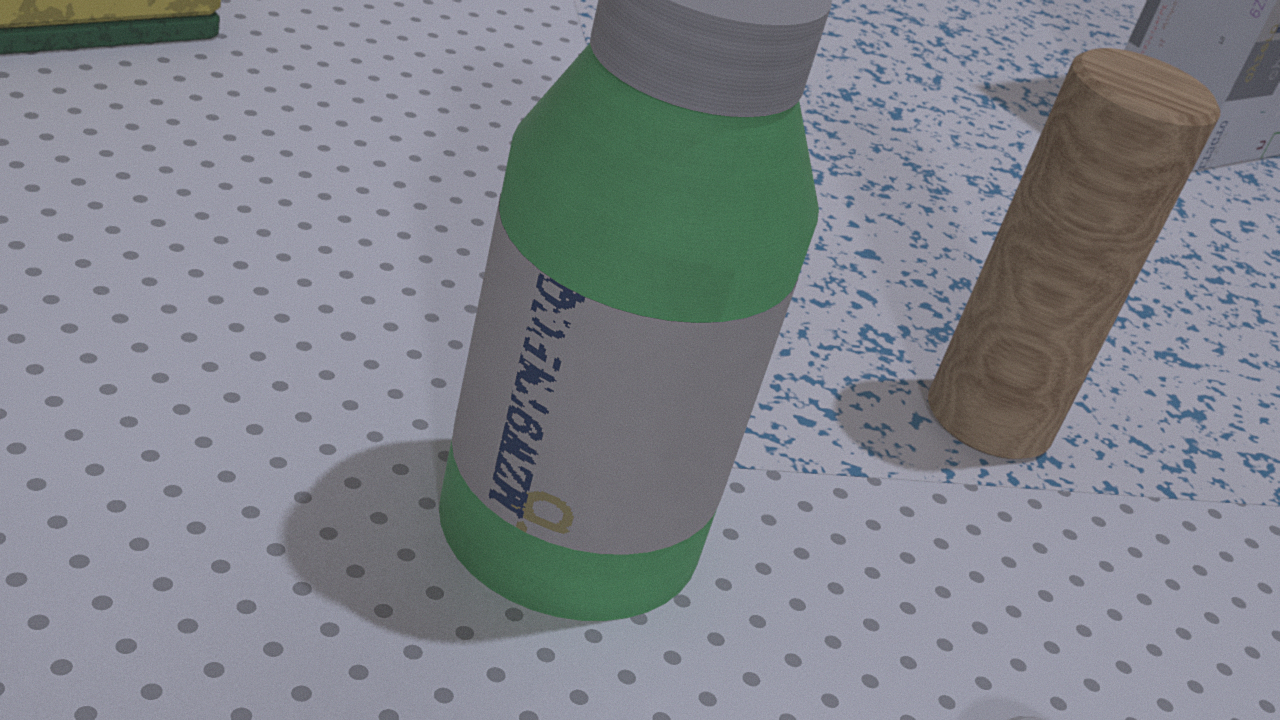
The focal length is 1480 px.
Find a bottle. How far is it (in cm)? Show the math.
Location: (632, 303)
Edge pixels: (485, 267), (781, 326)
Span in the image = sqrt((781 - 485)^2 + (326 - 267)^2) = 302 px
Real span: about 4.4 cm
Depth = focal length * real span / span in the image = 1480 * 4.4 / 302 = 21.6 cm
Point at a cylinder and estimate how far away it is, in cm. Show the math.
Location: (1070, 248)
Edge pixels: (967, 445), (1159, 61)
Span in the image = sqrt((1159 - 967)^2 + (445 - 61)^2) = 429 px
Real span: about 8.1 cm
Depth = focal length * real span / span in the image = 1480 * 8.1 / 429 = 27.9 cm
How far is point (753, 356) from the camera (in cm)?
21.3
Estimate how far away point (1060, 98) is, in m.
0.263
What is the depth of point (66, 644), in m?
0.208
